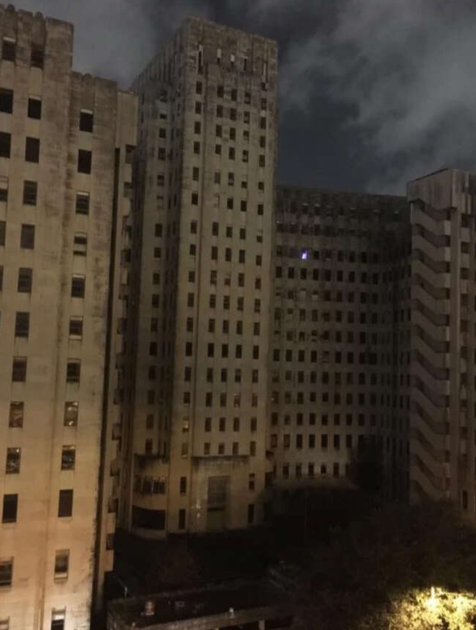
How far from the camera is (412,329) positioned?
245 feet

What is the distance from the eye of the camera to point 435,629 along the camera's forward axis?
36.8 m

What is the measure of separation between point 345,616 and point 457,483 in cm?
3474

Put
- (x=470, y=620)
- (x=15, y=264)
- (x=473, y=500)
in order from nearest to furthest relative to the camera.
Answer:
(x=470, y=620) < (x=15, y=264) < (x=473, y=500)

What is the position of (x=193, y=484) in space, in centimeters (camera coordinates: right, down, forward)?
(-580, 2205, 7947)

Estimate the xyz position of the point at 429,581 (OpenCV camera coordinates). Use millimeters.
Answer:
(11981, 16637, 38387)

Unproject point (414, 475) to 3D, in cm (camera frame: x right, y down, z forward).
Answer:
(2061, 1882, 7193)

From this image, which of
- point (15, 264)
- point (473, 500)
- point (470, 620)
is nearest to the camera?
point (470, 620)

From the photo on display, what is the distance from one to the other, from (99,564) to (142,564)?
17.5 m

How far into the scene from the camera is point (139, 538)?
252 feet

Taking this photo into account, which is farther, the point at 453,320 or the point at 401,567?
the point at 453,320

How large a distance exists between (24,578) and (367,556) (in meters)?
23.8

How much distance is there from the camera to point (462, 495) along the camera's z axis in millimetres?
69102

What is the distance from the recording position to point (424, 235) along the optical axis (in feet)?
243

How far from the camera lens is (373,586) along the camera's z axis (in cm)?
3940

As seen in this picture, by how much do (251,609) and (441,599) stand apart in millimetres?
16643

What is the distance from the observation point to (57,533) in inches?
1757

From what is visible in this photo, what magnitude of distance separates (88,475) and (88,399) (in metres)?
5.77

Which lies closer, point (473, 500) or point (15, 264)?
point (15, 264)

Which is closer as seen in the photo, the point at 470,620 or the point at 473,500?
the point at 470,620

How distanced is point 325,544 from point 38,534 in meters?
35.3

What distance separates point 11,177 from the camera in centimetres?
4537

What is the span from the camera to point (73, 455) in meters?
46.3
